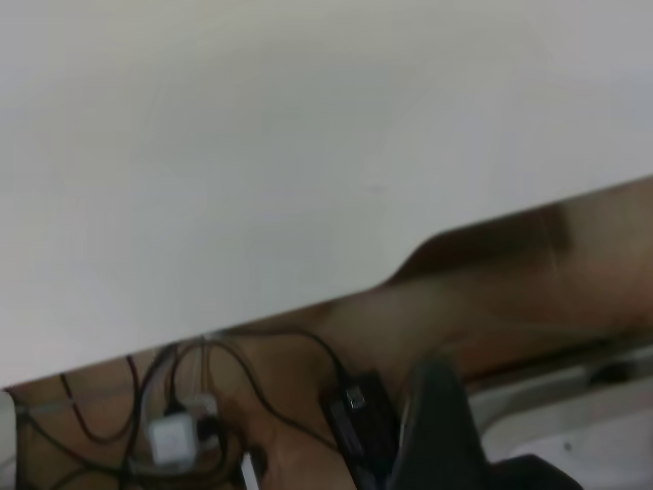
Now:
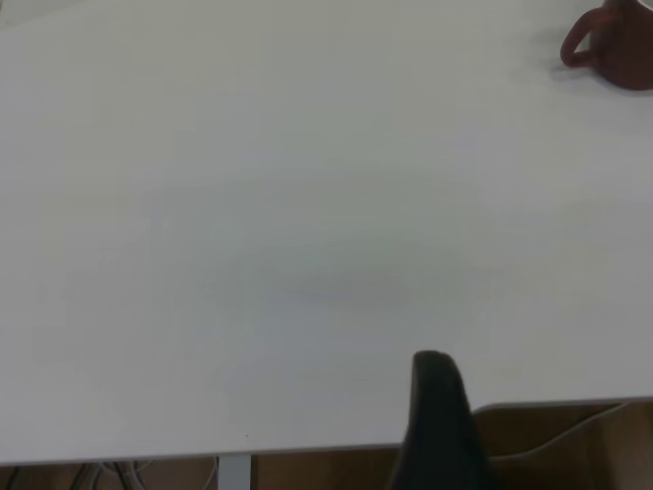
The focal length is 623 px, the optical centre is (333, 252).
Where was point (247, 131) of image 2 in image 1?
out of view
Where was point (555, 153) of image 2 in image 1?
out of view
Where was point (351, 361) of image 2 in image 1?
[285, 221]
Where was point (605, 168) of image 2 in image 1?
out of view
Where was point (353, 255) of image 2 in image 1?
[262, 99]
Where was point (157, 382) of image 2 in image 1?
[83, 286]
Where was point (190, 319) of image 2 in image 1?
[97, 211]
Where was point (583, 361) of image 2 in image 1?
[526, 169]
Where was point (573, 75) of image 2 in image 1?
out of view
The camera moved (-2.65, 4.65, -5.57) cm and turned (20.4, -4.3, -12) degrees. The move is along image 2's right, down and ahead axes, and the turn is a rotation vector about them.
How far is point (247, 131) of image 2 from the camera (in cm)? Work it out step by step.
Same point in image 1: out of view, so can't triangulate
Depth ~ 58.0 cm
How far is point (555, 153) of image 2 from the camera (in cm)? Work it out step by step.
Same point in image 1: out of view, so can't triangulate
Depth ~ 55.2 cm
